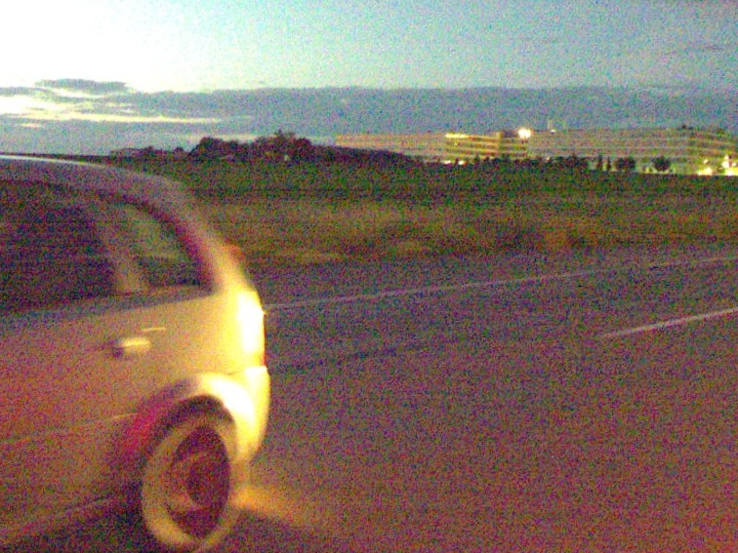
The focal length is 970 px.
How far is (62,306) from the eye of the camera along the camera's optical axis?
180 inches

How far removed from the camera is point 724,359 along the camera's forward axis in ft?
32.3

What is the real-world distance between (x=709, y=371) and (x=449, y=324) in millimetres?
2989

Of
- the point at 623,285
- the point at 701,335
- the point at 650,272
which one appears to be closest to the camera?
the point at 701,335

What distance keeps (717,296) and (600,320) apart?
12.8 feet

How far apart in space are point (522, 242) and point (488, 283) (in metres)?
10.3

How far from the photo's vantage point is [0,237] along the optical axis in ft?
12.5

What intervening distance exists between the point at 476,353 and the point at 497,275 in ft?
28.6

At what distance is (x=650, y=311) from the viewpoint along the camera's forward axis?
13.5 meters

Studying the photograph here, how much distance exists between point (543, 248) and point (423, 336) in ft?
53.7

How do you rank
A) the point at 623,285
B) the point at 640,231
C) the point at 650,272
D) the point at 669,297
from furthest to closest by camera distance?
the point at 640,231, the point at 650,272, the point at 623,285, the point at 669,297

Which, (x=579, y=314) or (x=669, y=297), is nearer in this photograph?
(x=579, y=314)

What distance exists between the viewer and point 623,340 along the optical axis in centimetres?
1059

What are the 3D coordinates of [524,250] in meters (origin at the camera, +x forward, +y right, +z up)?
(25.23, 3.60, 0.67)

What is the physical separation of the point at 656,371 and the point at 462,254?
14.4m

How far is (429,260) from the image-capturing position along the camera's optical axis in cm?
2107

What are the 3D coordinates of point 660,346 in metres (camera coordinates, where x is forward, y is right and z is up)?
(10.44, 2.71, -0.62)

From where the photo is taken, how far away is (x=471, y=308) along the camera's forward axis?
42.5 ft

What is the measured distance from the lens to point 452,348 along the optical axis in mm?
9621

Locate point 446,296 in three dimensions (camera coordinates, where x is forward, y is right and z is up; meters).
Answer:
(14.53, 1.02, -0.24)

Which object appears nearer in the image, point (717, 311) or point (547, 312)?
point (547, 312)

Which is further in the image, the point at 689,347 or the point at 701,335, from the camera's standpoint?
the point at 701,335

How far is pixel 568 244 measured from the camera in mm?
28113
